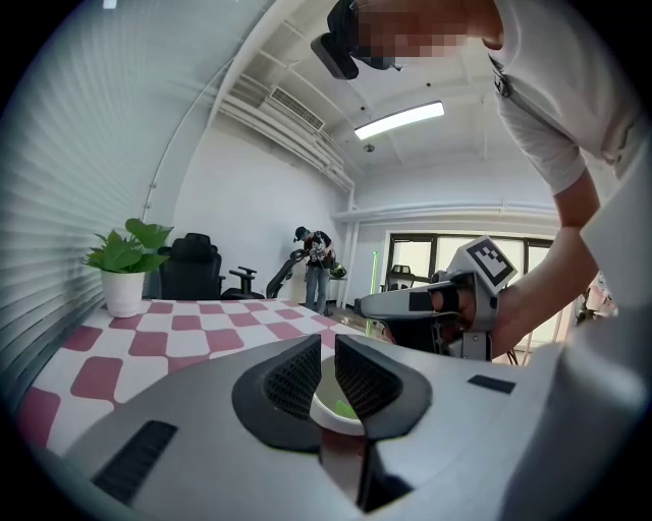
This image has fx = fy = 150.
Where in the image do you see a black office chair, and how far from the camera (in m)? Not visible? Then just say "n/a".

[192, 267], 0.88 metres

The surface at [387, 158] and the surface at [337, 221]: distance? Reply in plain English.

I get 1.76 metres.

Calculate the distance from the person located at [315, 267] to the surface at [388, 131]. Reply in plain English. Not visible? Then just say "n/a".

Just about 2.55 metres.

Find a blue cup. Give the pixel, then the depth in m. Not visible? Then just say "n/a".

n/a

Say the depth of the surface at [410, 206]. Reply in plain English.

Its depth is about 2.25 metres.

